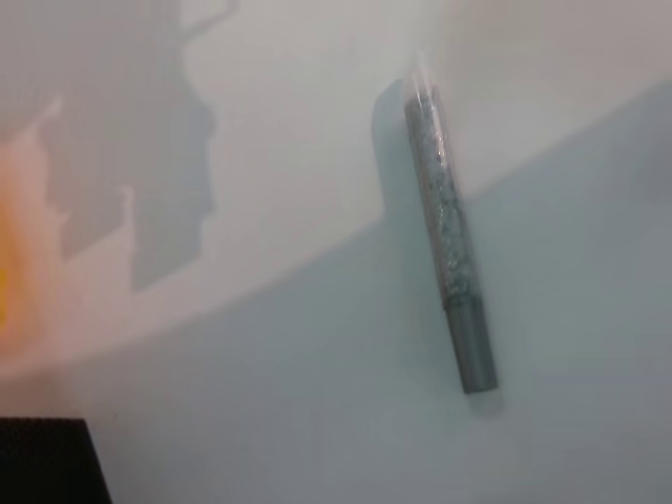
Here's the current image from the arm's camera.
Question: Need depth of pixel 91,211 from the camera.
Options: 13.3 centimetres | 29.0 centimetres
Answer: 29.0 centimetres

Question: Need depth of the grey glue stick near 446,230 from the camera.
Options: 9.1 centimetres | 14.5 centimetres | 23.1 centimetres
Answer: 23.1 centimetres

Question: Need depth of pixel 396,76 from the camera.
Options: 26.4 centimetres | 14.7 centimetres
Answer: 26.4 centimetres

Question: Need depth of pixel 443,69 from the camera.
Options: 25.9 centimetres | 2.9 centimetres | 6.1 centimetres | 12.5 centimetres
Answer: 25.9 centimetres

